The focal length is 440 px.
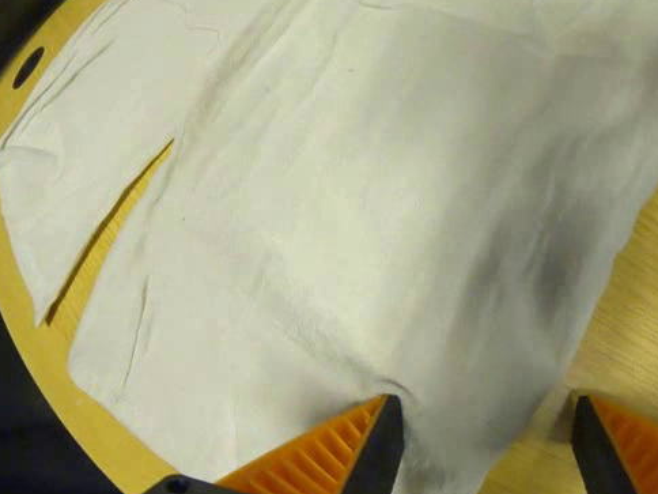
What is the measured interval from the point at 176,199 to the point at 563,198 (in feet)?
0.55

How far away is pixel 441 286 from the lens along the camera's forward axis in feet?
0.47

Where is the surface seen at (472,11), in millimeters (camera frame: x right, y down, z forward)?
(52, -115, 154)

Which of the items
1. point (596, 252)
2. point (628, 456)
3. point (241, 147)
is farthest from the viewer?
point (241, 147)

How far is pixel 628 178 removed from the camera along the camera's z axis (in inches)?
4.78

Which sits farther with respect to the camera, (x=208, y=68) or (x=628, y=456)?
(x=208, y=68)

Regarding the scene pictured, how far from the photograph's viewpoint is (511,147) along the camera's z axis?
0.453 ft

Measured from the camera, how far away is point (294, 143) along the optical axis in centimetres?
17.6

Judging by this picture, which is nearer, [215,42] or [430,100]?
[430,100]

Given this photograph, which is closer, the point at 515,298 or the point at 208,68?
the point at 515,298

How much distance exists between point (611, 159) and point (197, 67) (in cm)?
20.9

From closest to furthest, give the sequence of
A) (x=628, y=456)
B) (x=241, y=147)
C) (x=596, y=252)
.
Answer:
1. (x=628, y=456)
2. (x=596, y=252)
3. (x=241, y=147)

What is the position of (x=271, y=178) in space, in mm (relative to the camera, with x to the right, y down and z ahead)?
(-25, -31, 177)

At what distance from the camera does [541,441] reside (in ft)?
0.41

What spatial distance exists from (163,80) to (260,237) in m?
0.13

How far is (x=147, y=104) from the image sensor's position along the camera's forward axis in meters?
0.22

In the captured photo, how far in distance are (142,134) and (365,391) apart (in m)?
0.18

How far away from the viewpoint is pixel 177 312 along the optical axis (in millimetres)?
186

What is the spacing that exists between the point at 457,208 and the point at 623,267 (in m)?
0.06

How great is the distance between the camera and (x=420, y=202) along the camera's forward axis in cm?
14.9

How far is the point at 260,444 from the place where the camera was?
0.532 feet

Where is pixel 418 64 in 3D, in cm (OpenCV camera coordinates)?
(3.1, -8.3, 15.9)

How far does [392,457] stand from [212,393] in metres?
0.08
